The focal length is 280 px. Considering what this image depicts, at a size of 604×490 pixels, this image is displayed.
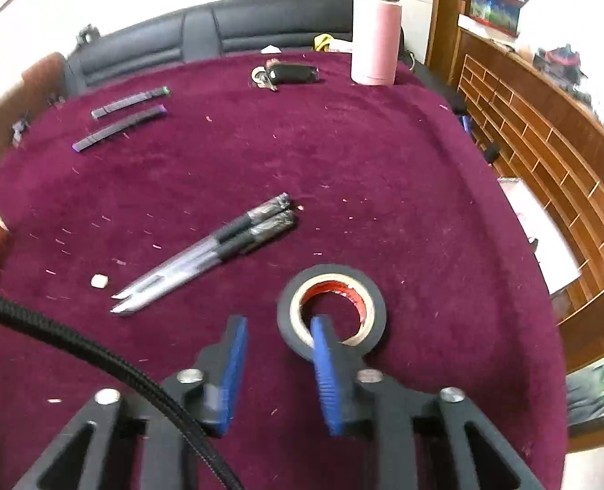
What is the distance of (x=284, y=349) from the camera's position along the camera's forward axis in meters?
0.15

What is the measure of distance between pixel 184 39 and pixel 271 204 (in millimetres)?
1308

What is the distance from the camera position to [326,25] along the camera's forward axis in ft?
3.26

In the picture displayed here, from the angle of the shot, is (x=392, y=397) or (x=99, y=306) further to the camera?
(x=99, y=306)

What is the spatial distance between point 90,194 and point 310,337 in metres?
0.27

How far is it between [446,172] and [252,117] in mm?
221

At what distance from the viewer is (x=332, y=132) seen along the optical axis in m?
0.28

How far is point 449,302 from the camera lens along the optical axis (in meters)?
0.17

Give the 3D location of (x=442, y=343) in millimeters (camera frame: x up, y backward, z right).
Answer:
(-61, -152, 90)

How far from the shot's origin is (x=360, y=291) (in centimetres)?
16.2

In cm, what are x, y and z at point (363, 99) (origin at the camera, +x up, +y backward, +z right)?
(19.3, -32.6, 8.5)

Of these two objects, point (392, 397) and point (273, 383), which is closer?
point (392, 397)

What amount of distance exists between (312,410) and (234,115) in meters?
0.31

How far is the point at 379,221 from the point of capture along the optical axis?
0.21 m

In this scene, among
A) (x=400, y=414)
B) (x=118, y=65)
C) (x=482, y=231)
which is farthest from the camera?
(x=118, y=65)

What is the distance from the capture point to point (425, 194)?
226mm

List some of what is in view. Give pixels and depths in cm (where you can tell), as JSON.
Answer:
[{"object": "pink bottle", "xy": [374, 43], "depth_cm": 29.7}, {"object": "wooden ledge", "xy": [563, 146]}, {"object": "black tape roll", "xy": [369, 299], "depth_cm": 15.9}]

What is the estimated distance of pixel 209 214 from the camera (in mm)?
211
